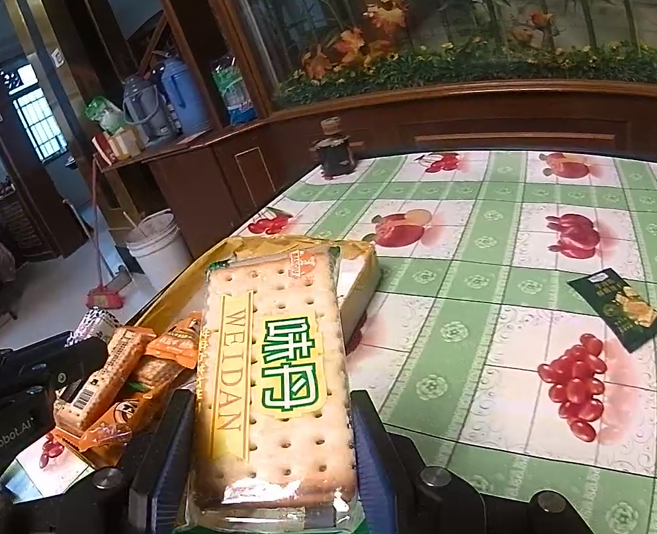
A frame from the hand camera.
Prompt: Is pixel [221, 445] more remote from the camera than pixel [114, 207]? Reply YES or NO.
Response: NO

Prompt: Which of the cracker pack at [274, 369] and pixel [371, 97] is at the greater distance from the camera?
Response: pixel [371, 97]

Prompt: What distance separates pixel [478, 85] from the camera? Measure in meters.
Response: 1.100

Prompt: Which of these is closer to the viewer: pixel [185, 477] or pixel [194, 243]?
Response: pixel [185, 477]

